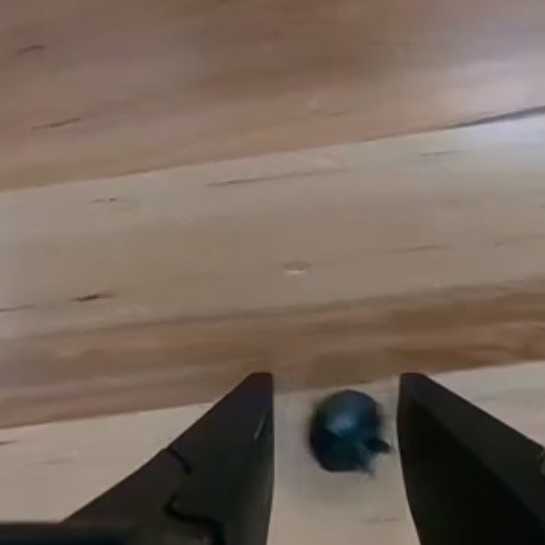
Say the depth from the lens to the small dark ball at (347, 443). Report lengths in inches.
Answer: 4.5
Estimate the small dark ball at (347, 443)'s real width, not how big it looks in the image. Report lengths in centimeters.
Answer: 1.3
